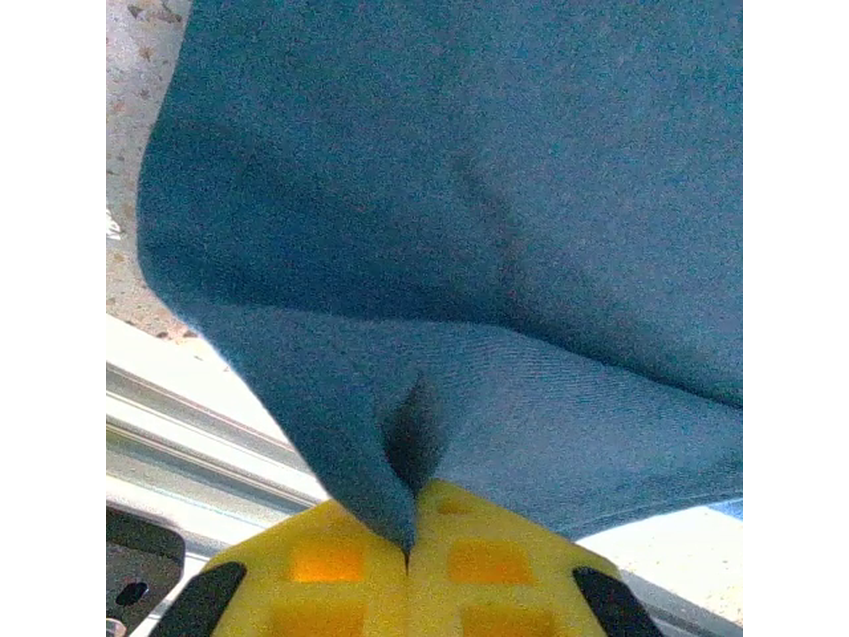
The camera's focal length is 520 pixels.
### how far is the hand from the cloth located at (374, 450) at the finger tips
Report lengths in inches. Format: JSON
{"result_in": 0.6}

